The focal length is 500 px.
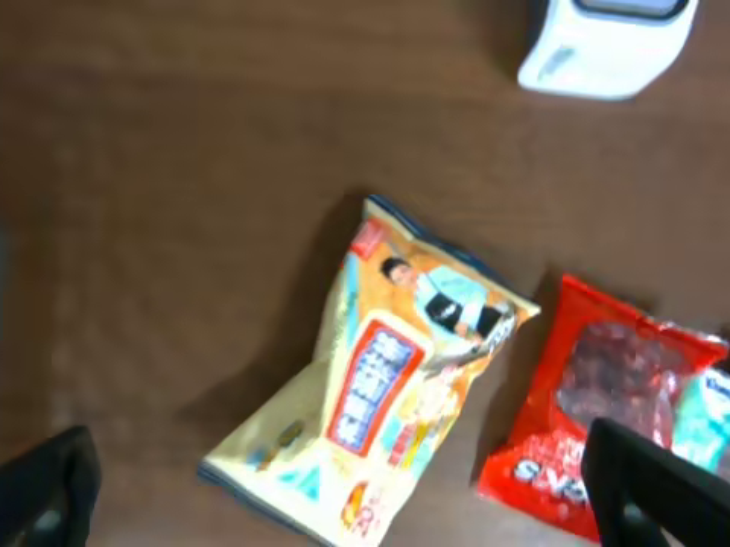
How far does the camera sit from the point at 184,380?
0.336m

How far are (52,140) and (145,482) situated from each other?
0.803 feet

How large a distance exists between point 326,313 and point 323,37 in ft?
0.639

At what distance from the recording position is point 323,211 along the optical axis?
1.135ft

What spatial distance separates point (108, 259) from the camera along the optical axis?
13.09 inches

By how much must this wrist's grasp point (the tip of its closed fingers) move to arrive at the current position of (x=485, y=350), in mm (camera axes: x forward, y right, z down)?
(225, 82, 15)

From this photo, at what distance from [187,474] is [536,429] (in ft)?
0.784

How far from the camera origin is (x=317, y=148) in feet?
1.135

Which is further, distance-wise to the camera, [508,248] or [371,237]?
[508,248]

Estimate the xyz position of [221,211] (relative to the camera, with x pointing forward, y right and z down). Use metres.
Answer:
(0.340, -0.100, -0.043)

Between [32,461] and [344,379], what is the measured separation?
240 mm

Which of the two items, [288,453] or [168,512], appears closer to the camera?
[288,453]

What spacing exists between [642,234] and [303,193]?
24.7 cm

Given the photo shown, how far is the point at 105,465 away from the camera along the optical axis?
330 mm

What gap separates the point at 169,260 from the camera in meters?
0.336

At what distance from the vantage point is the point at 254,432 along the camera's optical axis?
313 millimetres

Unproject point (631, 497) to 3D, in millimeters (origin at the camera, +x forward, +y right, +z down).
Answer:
(81, 43, 36)

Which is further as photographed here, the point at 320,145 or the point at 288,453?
the point at 320,145

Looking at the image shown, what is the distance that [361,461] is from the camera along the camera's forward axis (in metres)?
0.309

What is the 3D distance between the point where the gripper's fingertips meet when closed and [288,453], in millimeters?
218

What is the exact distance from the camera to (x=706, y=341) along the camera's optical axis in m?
0.327

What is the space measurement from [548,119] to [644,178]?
0.272 ft

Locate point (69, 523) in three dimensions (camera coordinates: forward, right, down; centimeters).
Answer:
(8.3, -5.2, 4.4)

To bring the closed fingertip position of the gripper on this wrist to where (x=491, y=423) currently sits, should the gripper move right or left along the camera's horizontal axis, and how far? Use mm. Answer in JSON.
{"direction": "right", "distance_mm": 95}

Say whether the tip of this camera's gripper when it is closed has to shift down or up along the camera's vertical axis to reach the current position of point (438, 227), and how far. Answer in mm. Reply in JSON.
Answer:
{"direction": "up", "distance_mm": 67}
